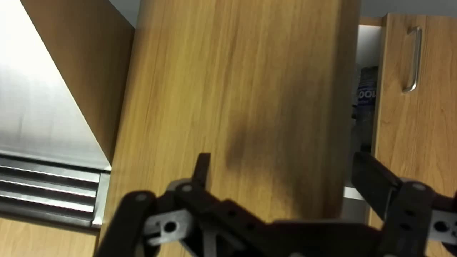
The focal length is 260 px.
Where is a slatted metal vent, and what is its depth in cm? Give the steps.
Position in the image: (56, 193)
Endpoints: (47, 220), (54, 165)
Apparent size = sqrt((54 - 47)^2 + (220 - 165)^2) = 55 px
Real size ≈ 9.9 cm
Depth = focal length * real size / apparent size = 260 * 9.9 / 55 = 46.8 cm
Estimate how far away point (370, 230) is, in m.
0.09
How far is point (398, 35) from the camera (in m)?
0.47
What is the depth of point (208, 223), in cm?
9.3
